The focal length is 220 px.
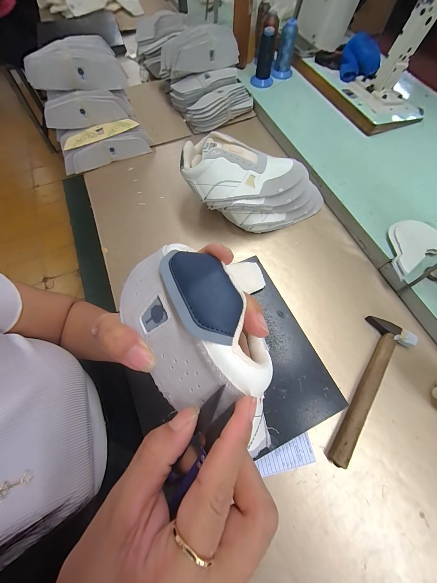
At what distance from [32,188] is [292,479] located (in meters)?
2.09

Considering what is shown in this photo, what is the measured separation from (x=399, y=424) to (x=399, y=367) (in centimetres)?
8.9

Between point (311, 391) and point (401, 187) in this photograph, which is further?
point (401, 187)

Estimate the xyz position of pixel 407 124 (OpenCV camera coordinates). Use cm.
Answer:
(50.6, -44.6, 57.7)

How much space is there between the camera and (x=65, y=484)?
0.19m

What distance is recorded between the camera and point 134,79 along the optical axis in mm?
708

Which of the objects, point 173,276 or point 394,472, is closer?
point 173,276

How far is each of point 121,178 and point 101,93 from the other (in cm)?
18.2

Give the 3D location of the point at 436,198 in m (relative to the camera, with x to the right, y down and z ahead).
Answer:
(0.499, -0.212, 0.493)

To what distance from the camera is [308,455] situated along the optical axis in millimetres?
328

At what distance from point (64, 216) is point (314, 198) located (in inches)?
63.36

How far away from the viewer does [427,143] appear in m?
0.56

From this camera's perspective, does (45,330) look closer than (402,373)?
Yes

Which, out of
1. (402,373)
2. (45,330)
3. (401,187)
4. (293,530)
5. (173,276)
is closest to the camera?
(173,276)

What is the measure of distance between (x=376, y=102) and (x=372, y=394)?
740 millimetres

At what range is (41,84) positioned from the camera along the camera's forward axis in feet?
1.60

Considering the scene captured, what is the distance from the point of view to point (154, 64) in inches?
26.90

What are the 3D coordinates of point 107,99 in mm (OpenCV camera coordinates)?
(-267, -463, 520)

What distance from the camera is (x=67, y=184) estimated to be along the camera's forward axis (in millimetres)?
1467

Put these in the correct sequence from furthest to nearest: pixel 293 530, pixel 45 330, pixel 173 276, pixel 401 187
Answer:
pixel 401 187 → pixel 293 530 → pixel 45 330 → pixel 173 276

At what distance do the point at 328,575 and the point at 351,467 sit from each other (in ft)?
0.42

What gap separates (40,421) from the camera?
0.646ft

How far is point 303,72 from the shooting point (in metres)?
0.68
